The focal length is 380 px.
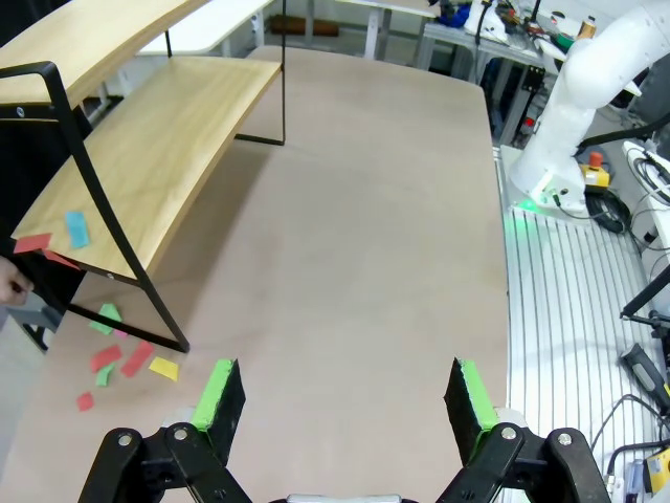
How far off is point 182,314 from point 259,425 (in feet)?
0.562

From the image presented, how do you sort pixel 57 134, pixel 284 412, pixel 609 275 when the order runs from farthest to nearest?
pixel 609 275 > pixel 57 134 > pixel 284 412

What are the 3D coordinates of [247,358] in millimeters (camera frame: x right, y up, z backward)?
(-109, -118, -429)

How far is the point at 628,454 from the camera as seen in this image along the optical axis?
488 mm

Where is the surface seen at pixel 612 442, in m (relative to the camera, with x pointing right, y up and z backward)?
(0.500, -0.337, -0.507)

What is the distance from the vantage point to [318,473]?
36.0 cm

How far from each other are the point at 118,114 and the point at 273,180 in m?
0.267

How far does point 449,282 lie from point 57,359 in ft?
1.804

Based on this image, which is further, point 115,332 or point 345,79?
point 345,79

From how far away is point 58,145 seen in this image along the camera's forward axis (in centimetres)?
46.5

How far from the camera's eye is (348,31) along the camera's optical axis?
119.18 inches

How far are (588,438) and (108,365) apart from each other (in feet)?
2.499

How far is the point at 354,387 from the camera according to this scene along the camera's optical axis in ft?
1.381

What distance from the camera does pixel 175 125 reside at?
417 millimetres

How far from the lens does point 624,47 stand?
45.6cm

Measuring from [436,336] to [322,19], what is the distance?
11.048 ft

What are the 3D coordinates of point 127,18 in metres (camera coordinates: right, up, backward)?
(-0.163, 0.183, -0.216)

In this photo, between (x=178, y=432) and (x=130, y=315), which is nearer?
(x=178, y=432)

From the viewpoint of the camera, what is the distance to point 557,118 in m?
0.693

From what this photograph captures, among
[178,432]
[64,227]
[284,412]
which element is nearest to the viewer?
[178,432]

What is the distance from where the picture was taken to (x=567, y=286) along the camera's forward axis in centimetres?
70.8

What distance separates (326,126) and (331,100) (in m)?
0.101

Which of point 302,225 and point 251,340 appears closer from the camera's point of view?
point 251,340
